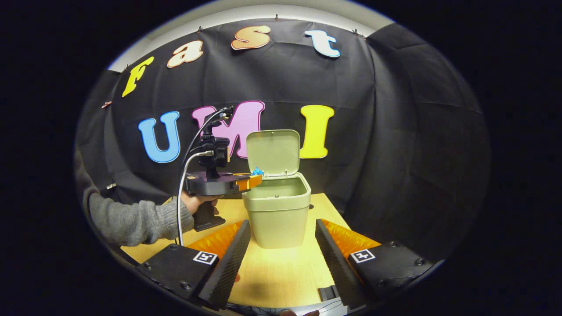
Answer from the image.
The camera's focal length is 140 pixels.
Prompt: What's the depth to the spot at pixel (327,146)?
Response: 70cm

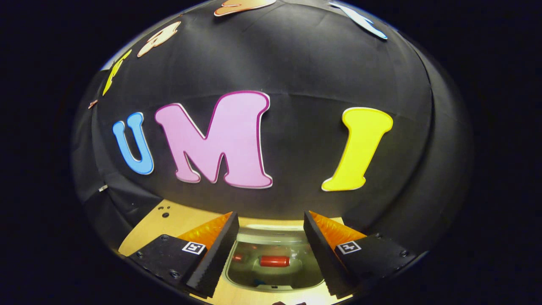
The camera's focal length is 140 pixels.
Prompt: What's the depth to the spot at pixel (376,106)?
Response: 24cm

